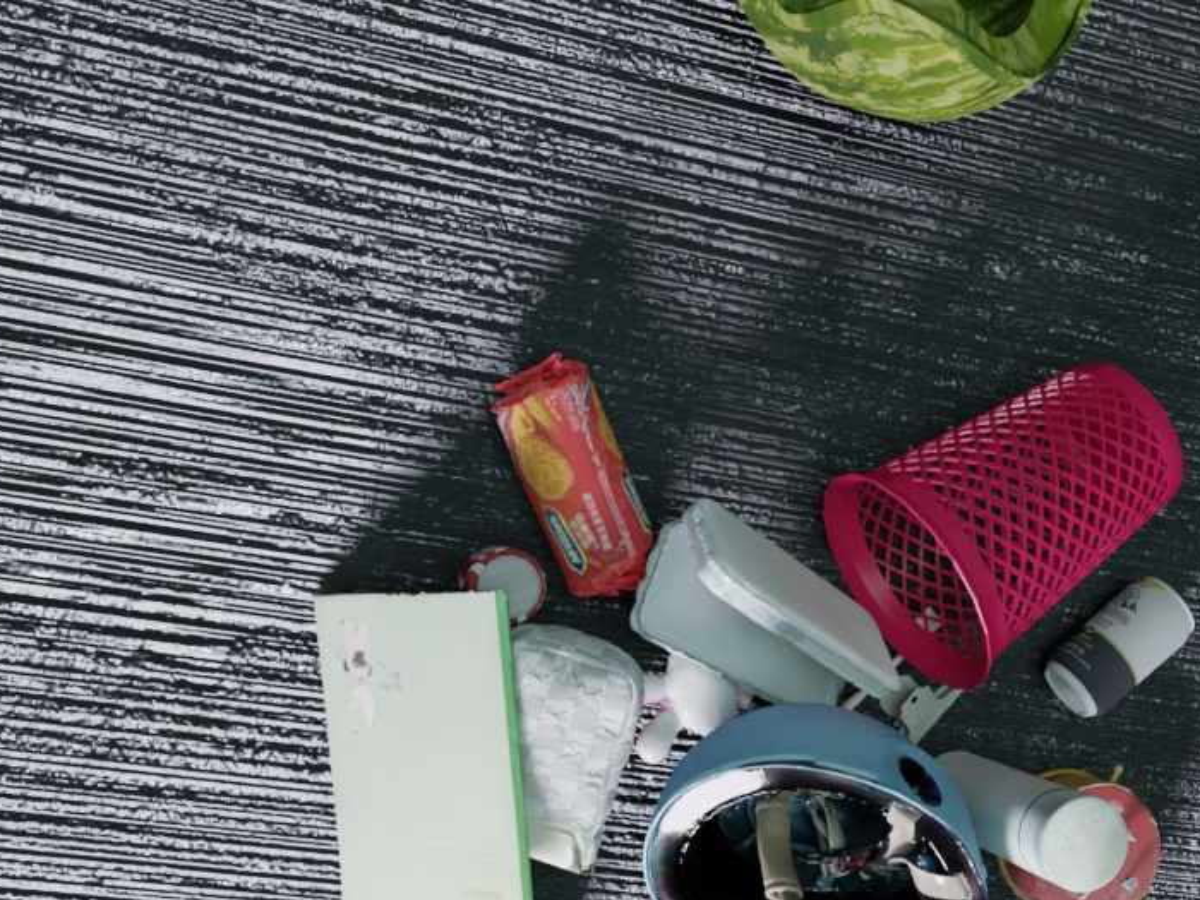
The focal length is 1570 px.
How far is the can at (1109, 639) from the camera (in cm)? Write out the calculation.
Opposite edges: (1058, 700), (1178, 594)
Physical size parallel to the image plane ≈ 12.8 cm
Size in pixels = √((1178 - 1058)² + (700 - 594)²) = 160 px
Depth = focal length × physical size / size in pixels = 1570 × 12.8 / 160 = 125.6 cm
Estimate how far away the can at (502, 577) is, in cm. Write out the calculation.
Opposite edges: (470, 555), (542, 604)
Physical size parallel to the image plane ≈ 6.2 cm
Size in pixels = √((542 - 470)² + (604 - 555)²) = 87 px
Depth = focal length × physical size / size in pixels = 1570 × 6.2 / 87 = 111.9 cm
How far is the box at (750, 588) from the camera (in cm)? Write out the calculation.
Opposite edges: (659, 534), (889, 698)
Physical size parallel to the image plane ≈ 20.8 cm
Size in pixels = √((889 - 659)² + (698 - 534)²) = 282 px
Depth = focal length × physical size / size in pixels = 1570 × 20.8 / 282 = 115.8 cm
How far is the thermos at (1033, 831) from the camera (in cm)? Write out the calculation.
Opposite edges: (943, 768), (1130, 836)
Physical size parallel to the image plane ≈ 14.6 cm
Size in pixels = √((1130 - 943)² + (836 - 768)²) = 199 px
Depth = focal length × physical size / size in pixels = 1570 × 14.6 / 199 = 115.2 cm
